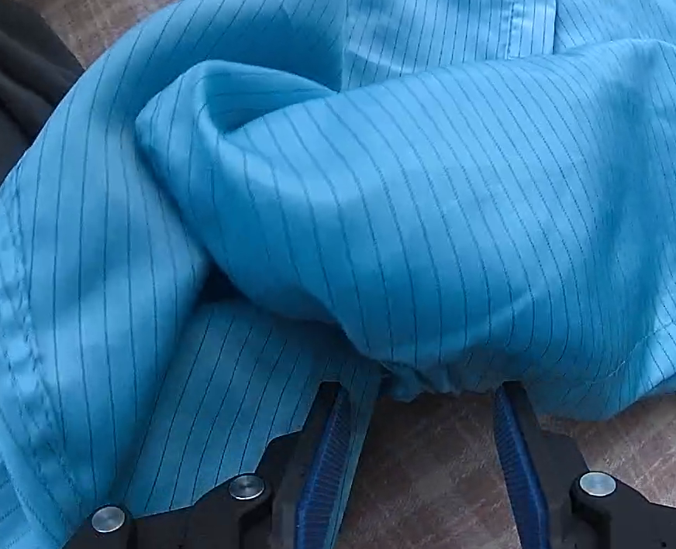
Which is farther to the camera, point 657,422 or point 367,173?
point 657,422

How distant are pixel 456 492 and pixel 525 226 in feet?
0.35

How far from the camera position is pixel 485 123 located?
0.346ft

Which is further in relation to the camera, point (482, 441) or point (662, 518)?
point (482, 441)

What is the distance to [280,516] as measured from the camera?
0.07 metres

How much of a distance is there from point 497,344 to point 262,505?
0.06m

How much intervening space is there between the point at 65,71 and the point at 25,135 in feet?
0.11

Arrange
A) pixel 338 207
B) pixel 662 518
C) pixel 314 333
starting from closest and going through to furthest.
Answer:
pixel 662 518 → pixel 338 207 → pixel 314 333

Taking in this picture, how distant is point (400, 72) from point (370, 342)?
11.9 cm

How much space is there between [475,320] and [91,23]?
23.7cm

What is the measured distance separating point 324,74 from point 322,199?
7.2 cm

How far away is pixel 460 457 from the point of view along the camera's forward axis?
15.8cm

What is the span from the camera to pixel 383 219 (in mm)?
93

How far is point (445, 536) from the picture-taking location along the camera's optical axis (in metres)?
0.15

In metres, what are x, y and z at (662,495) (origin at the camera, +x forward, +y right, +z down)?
(0.147, 0.129, 0.093)

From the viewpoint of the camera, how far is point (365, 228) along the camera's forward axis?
0.305 feet

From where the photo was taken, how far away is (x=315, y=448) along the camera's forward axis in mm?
90

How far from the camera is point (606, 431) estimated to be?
15.5cm

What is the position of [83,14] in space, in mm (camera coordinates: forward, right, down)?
(202, -144, -135)

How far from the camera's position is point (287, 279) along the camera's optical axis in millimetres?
98

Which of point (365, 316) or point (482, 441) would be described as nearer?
point (365, 316)

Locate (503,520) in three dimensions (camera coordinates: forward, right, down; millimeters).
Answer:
(152, 58, 92)

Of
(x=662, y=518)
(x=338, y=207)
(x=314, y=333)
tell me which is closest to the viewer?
(x=662, y=518)
